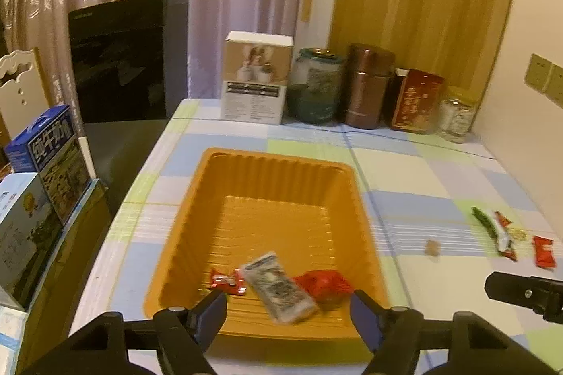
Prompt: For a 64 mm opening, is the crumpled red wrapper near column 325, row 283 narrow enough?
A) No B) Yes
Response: B) Yes

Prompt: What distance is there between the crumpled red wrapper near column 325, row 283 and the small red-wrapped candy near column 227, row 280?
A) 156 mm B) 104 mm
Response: B) 104 mm

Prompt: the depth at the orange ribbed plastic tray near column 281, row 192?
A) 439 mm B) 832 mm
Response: A) 439 mm

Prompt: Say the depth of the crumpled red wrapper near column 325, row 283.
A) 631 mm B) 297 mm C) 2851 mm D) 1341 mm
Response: B) 297 mm

